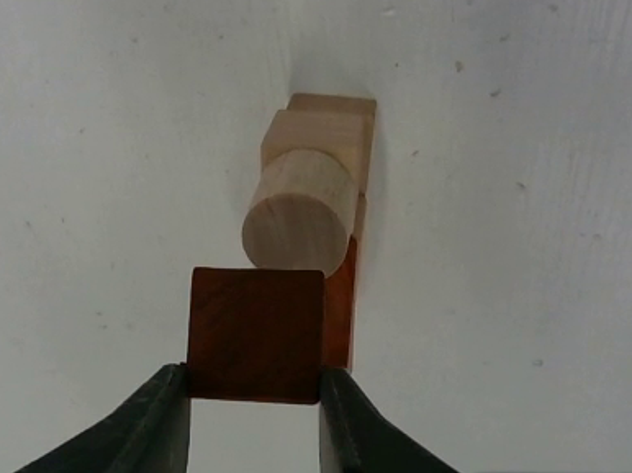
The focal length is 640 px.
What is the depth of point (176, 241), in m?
0.28
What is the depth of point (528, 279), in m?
0.26
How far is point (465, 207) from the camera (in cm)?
24.6
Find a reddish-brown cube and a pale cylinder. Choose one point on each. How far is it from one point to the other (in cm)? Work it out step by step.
Reddish-brown cube: at (257, 319), depth ≈ 14.9 cm
Pale cylinder: at (303, 203), depth ≈ 17.1 cm
Gap in the image plane ≈ 3.3 cm
Depth gap = 17.1 - 14.9 = 2.2 cm
Straight-line distance = √(gap in the image plane² + depth gap²) = √(3.3² + 2.2²) = 4.0 cm
